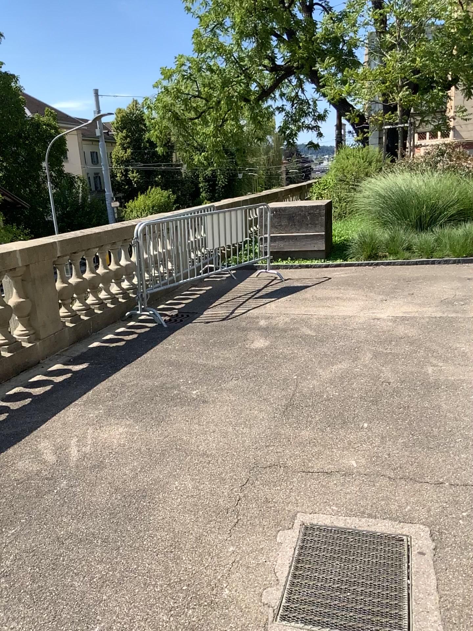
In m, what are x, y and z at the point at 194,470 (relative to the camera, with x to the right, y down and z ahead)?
(-0.22, 0.88, 2.84)

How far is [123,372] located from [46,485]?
1680mm

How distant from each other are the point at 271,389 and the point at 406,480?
4.68ft

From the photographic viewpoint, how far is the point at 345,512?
236cm

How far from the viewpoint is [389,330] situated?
4914 mm

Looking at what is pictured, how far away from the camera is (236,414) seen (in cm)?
350

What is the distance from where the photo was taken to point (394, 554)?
2092 mm

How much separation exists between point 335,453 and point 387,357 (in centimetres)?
158

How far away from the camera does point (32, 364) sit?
15.9 ft

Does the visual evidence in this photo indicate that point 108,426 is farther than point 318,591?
Yes

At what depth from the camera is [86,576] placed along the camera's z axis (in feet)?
7.00

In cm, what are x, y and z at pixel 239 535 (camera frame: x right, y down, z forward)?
(2, 99, 230)

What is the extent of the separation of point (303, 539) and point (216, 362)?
7.89ft

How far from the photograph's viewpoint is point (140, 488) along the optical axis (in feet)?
8.92

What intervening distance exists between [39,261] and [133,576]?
3.44 meters

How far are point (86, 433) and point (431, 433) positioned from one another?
2.12 meters

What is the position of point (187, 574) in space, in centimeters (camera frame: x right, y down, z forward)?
(-19, 106, 210)

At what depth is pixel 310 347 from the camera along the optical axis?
4.69m

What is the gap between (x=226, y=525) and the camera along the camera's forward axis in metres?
2.37
